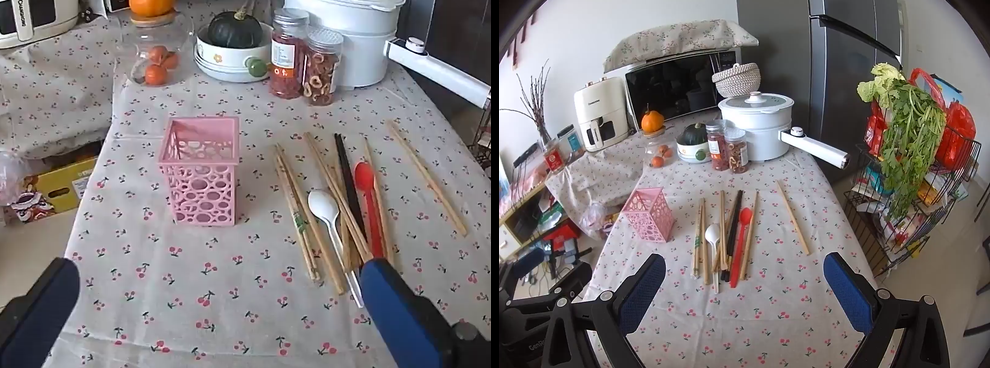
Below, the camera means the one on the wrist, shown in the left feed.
- nearer item, the cherry-print tablecloth at (212,342) vs the red spoon at (367,184): The cherry-print tablecloth.
- the pink holder at (201,173) longest dimension: 0.12m.
- the pink holder at (201,173) aperture needed: 0.07m.
- the cherry-print tablecloth at (212,342) / the pink holder at (201,173) distance: 0.16m.
